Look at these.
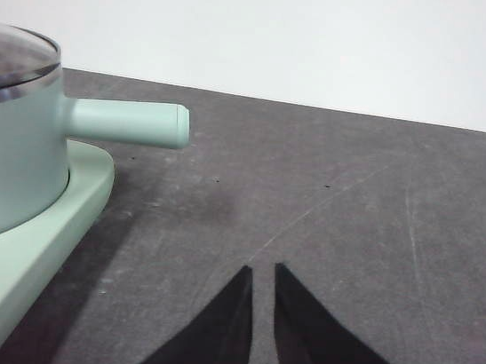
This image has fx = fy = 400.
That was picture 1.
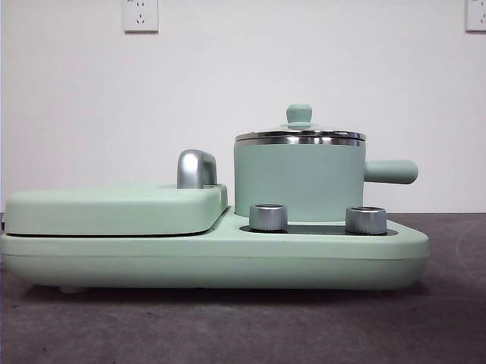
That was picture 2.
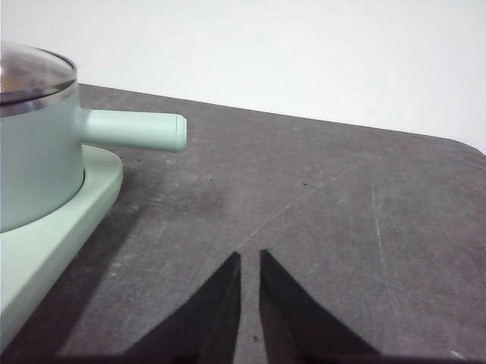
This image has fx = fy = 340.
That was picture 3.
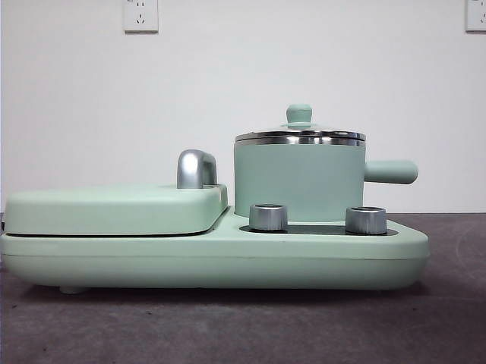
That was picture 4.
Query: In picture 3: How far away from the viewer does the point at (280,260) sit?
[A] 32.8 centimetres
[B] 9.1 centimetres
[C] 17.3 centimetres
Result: [A] 32.8 centimetres
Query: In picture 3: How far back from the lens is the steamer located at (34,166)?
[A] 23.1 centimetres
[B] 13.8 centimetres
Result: [A] 23.1 centimetres
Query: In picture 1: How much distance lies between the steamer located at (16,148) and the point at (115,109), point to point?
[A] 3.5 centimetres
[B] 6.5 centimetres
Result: [B] 6.5 centimetres
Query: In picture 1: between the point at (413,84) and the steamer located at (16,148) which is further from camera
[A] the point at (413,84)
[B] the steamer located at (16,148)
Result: [A] the point at (413,84)
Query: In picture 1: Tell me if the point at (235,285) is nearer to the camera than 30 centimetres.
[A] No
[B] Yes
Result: [B] Yes
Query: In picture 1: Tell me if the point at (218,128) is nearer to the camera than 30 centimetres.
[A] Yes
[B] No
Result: [B] No
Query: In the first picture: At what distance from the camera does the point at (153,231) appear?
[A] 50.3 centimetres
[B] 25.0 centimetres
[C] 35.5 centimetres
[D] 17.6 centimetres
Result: [C] 35.5 centimetres
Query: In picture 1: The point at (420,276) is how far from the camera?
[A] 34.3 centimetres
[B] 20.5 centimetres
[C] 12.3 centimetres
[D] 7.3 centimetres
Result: [A] 34.3 centimetres
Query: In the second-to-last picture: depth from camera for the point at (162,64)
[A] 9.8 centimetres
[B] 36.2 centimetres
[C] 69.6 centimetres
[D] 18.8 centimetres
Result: [C] 69.6 centimetres
